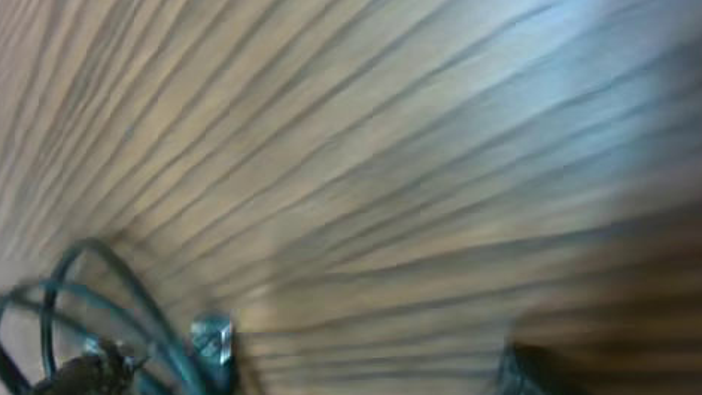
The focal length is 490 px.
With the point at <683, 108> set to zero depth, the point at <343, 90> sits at 3.1 centimeters.
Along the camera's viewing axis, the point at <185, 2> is 12.4 centimeters out.
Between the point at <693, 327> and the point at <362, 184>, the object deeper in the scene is the point at <362, 184>.
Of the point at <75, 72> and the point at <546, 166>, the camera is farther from the point at <75, 72>.
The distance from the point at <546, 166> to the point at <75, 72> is 15.4 centimeters.
